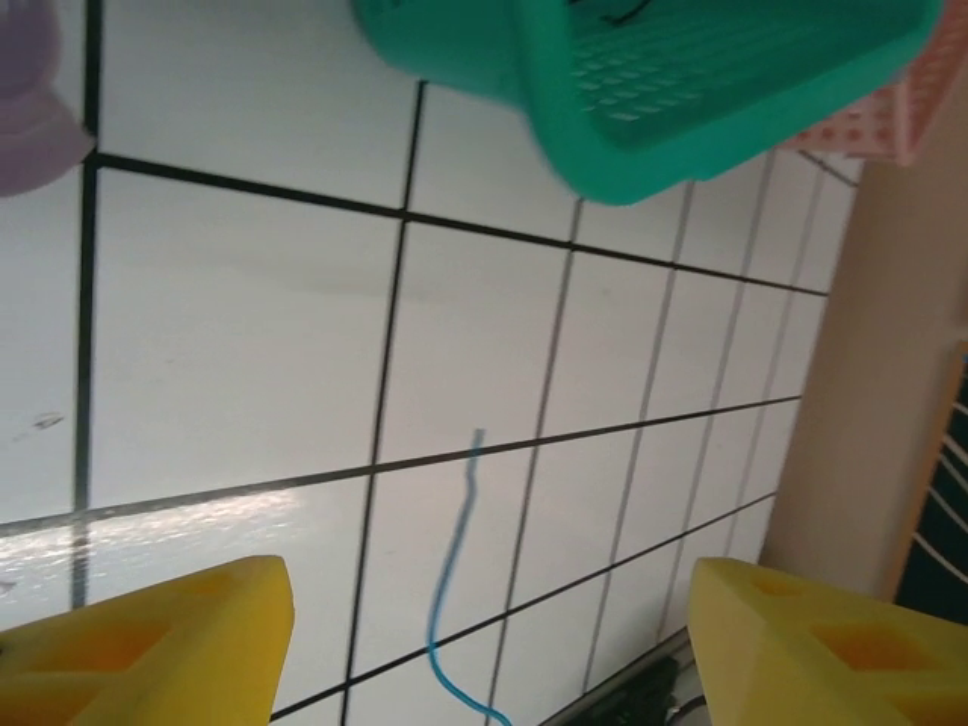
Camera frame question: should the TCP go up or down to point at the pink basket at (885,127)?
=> up
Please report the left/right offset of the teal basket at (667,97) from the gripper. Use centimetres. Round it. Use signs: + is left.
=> -5
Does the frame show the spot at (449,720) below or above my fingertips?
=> below
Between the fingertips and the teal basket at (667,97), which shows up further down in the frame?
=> the fingertips
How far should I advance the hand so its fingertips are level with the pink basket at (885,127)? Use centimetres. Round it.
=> 30
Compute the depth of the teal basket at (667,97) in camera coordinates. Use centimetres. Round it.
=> 17
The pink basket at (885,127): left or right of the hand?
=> right
